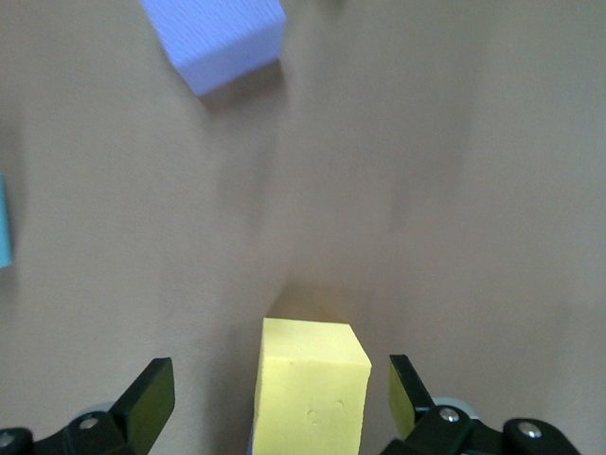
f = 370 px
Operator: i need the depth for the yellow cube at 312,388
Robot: around 20.2 centimeters
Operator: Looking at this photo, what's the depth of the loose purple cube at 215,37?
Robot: around 17.8 centimeters
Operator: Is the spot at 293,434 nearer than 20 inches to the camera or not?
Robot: yes
